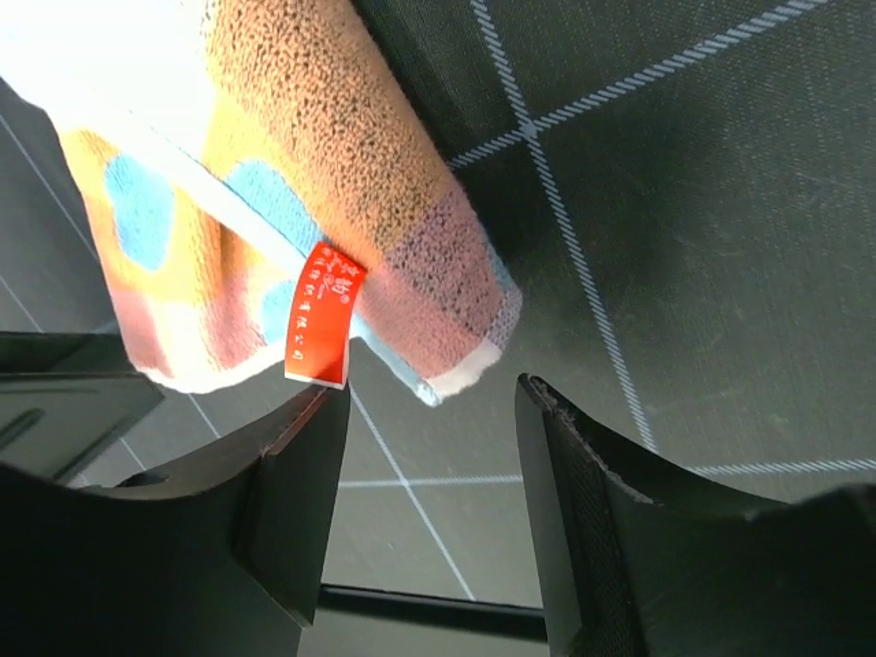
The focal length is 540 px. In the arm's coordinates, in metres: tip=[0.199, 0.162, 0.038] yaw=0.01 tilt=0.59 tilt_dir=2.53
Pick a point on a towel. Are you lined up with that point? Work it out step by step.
Towel: pixel (238, 133)
Where the gripper would land: (430, 392)
Offset right in the picture ≈ -0.052 m
Offset up in the picture ≈ 0.065 m
Picture right, in the arm's axes = (cos(yaw), sin(yaw)) = (cos(0.01), sin(0.01)) = (1.000, 0.010)
Picture up, in the arm's axes = (-sin(yaw), cos(yaw)) = (-0.010, 1.000)
Move = offset right × picture right + offset up × picture up = -0.052 × (1.000, 0.010) + 0.065 × (-0.010, 1.000) = (-0.053, 0.064) m
Goal = tip + move = (0.199, 0.162) + (-0.053, 0.064) = (0.146, 0.226) m
Distance to move = √((-0.053)² + 0.064²) = 0.083 m
Lined up (within 0.02 m)? 0.083 ≥ 0.02, so no
